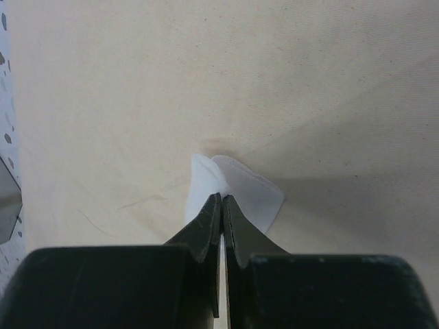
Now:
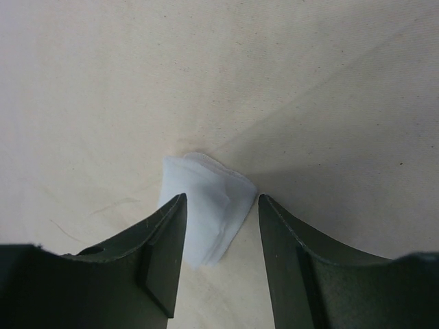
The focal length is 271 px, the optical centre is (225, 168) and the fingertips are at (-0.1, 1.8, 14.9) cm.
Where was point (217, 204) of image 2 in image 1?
[243, 207]
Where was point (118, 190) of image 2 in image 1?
[147, 187]
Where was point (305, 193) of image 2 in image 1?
[337, 203]
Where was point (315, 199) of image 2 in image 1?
[348, 210]
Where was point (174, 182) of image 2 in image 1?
[202, 183]
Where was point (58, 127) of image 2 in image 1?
[93, 122]
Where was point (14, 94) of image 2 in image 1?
[53, 90]
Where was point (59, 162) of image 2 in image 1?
[91, 156]
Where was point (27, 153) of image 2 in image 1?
[62, 146]
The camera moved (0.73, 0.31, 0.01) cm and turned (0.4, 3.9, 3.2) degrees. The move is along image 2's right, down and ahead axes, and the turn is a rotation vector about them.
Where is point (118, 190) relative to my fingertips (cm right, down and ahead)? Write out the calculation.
Same point in image 1: (147, 187)
Lens distortion: small
Without the rotation = (147, 187) rotated by (-0.4, -3.9, -3.2) degrees = (128, 194)
Disparity in x = 128 - 118 = 10 px
Pixels from centre = 128 - 225 = -97 px
Depth = (focal length * move right - pixels from centre * move ahead) / disparity = (271 * 0.73 - (-97) * 0.01) / 10 = (197.83 - (-0.97)) / 10 = 198.8 / 10 = 19.9 cm
Right of the camera = (x - centre x) * depth / focal length = (118 - 225) * 19.9 / 271 = -7.9 cm
Down from the camera = (y - centre y) * depth / focal length = (190 - 168) * 19.9 / 271 = 1.6 cm
Offset = (right, down, depth) - fingertips = (-7.9, 1.6, 19.9) - (-0.1, 1.8, 14.9) = (-7.8, -0.2, 5.0) cm
Would the fingertips close on that exact spot? no
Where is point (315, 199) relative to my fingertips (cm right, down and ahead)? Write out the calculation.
Same point in image 1: (348, 210)
Lens distortion: small
Without the rotation = (348, 210) rotated by (-0.4, -3.9, -3.2) degrees = (329, 204)
Disparity in x = 329 - 315 = 14 px
Pixels from centre = 329 - 225 = 104 px
Depth = (focal length * move right - pixels from centre * move ahead) / disparity = (271 * 0.73 - 104 * 0.01) / 14 = (197.83 - 1.04) / 14 = 196.79 / 14 = 14.1 cm
Right of the camera = (x - centre x) * depth / focal length = (315 - 225) * 14.1 / 271 = 4.7 cm
Down from the camera = (y - centre y) * depth / focal length = (199 - 168) * 14.1 / 271 = 1.6 cm
Offset = (right, down, depth) - fingertips = (4.7, 1.6, 14.1) - (-0.1, 1.8, 14.9) = (4.8, -0.2, -0.8) cm
Would the fingertips close on that exact spot? maybe
